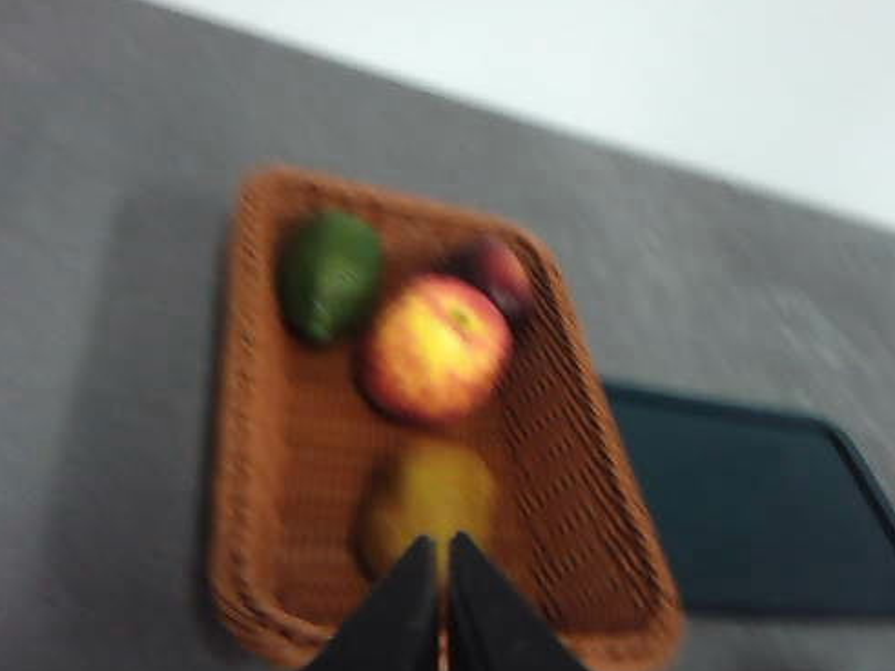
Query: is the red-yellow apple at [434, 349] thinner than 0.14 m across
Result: yep
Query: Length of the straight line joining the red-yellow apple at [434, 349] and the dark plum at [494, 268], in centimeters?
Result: ~8.5 cm
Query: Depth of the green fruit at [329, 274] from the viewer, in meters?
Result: ~0.421 m
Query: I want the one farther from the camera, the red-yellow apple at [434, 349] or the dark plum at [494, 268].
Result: the dark plum
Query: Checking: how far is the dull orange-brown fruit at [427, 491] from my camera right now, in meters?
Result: ~0.349 m
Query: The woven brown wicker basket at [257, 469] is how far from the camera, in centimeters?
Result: ~32.7 cm
